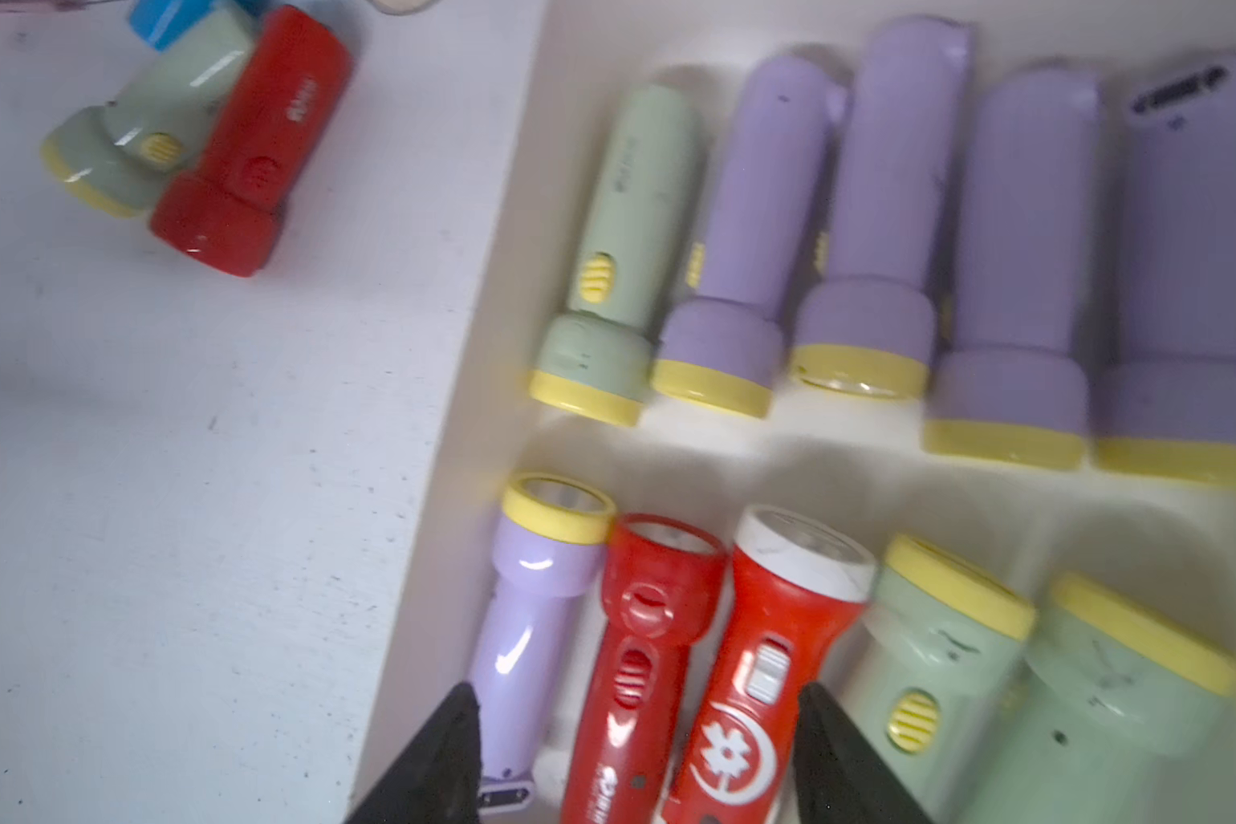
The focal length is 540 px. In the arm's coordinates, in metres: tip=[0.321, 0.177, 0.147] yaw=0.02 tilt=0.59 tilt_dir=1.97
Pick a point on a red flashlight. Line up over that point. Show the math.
Red flashlight: pixel (217, 210)
Going straight down, the gripper lands at: (704, 585)
Error right in the picture ≈ -0.228 m
Error up in the picture ≈ 0.145 m
Picture right, in the arm's axes = (cos(yaw), sin(yaw)) = (cos(0.02), sin(0.02)) = (1.000, 0.020)
Picture up, in the arm's axes = (-sin(yaw), cos(yaw)) = (-0.020, 1.000)
Move = error right × picture right + error up × picture up = -0.228 × (1.000, 0.020) + 0.145 × (-0.020, 1.000) = (-0.231, 0.140) m
New position = tip + move = (0.321, 0.177) + (-0.231, 0.140) = (0.090, 0.317) m
Distance to move = √((-0.231)² + 0.140²) = 0.270 m
Lined up before the move (within 0.02 m)? 0.270 ≥ 0.02, so no
